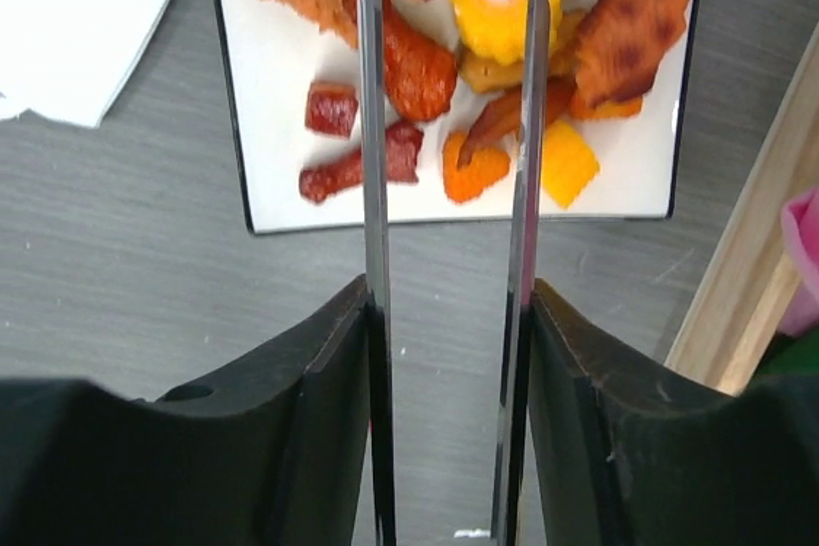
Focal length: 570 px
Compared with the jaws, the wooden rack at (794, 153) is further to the right in the image.
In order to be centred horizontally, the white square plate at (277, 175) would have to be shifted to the right.
